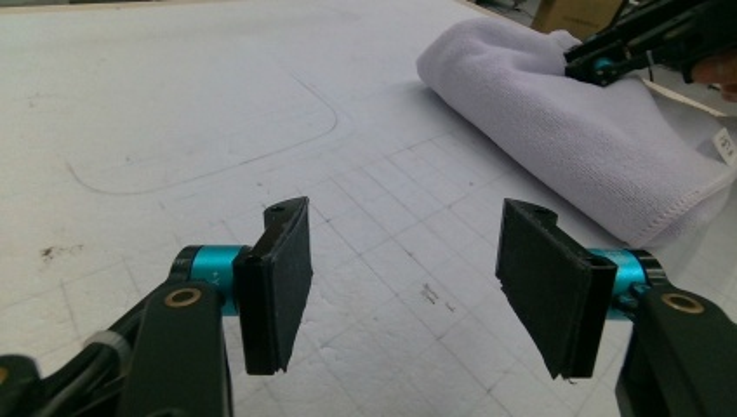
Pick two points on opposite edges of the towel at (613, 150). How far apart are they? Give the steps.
Real span ≈ 18.4 cm
Opposite edges: (456, 24), (703, 222)
Apparent span = √((703 − 456)² + (222 − 24)²) = 317 px
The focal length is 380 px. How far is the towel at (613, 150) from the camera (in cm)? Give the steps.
Depth = focal length × real span ÷ apparent span = 380 × 18.4 ÷ 317 = 22.1 cm
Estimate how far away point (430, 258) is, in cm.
17.1
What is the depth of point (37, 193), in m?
0.159
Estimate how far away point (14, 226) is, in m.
0.146
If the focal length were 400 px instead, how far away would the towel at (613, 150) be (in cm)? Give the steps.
Depth = focal length × real span ÷ apparent span = 400 × 18.4 ÷ 317 = 23.2 cm
